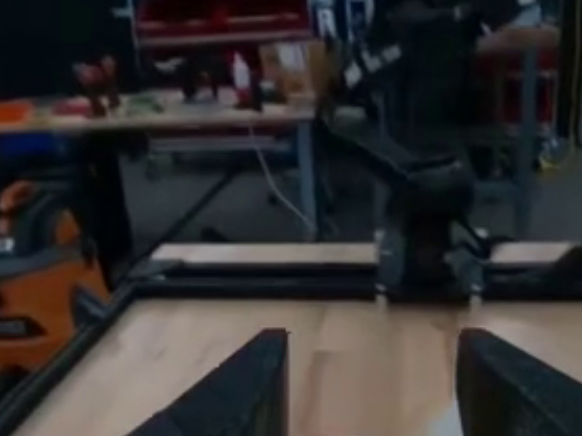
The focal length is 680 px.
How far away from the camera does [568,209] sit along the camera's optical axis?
3.659 metres

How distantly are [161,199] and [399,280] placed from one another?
12.911 ft

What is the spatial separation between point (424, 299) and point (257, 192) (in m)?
3.825

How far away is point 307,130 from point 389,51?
2677 millimetres

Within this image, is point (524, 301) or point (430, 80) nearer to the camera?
point (430, 80)

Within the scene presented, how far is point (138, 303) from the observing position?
864 millimetres

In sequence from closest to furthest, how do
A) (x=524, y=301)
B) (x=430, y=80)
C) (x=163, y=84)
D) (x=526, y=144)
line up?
(x=430, y=80)
(x=524, y=301)
(x=526, y=144)
(x=163, y=84)

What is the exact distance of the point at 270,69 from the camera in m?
3.466

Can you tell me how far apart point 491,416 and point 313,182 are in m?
3.316

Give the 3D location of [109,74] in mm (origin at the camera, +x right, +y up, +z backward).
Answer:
(-945, 750, -3621)

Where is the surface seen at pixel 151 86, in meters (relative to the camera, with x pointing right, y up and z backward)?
(-0.827, 0.779, -4.113)

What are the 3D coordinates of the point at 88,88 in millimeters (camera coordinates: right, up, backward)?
(-1049, 670, -3606)

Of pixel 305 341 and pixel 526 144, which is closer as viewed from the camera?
pixel 305 341

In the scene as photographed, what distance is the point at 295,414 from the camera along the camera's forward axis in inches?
23.45

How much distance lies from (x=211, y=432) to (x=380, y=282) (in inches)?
29.33

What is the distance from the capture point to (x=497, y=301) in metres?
0.764

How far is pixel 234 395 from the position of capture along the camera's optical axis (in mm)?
80

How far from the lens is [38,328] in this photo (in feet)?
8.181

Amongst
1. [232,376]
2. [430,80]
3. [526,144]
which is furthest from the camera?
[526,144]

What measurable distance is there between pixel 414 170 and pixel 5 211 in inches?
84.67

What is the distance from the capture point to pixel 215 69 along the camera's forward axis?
12.435 ft

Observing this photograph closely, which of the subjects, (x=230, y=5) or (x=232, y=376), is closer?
(x=232, y=376)

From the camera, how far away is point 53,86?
15.605 feet
